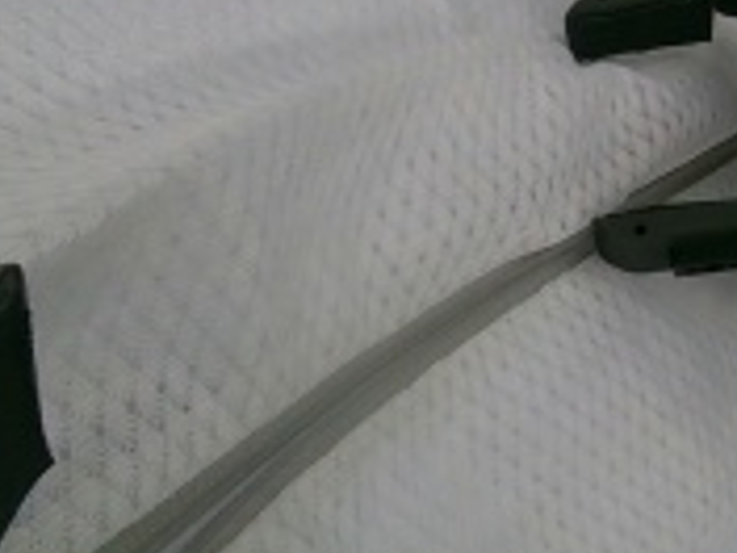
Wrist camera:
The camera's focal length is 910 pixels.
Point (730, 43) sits thirty-one centimetres from the camera.
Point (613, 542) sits twenty-four centimetres from the camera.
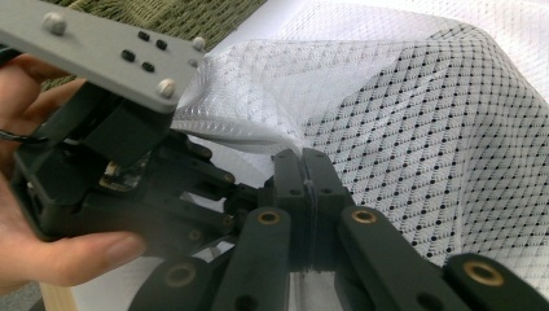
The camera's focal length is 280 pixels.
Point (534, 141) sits seventeen centimetres from the camera.
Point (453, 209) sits sixteen centimetres from the camera.
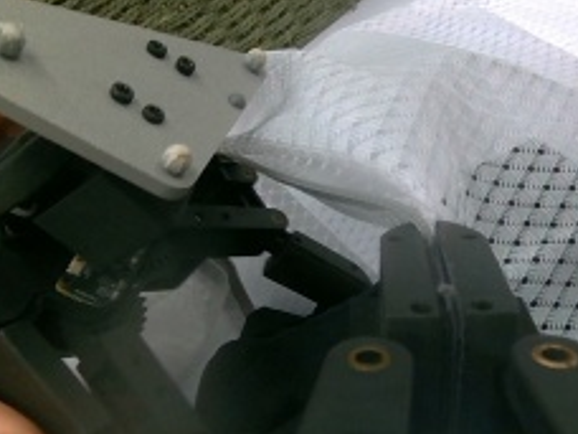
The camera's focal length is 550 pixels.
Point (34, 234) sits fourteen centimetres from the camera.
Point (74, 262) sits fourteen centimetres from the camera.
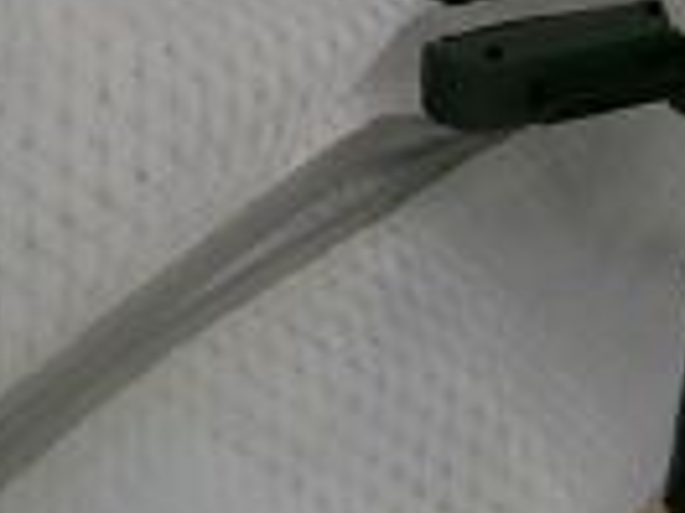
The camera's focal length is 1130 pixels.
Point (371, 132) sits twenty-five centimetres from the camera.
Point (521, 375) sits twenty-eight centimetres from the camera.
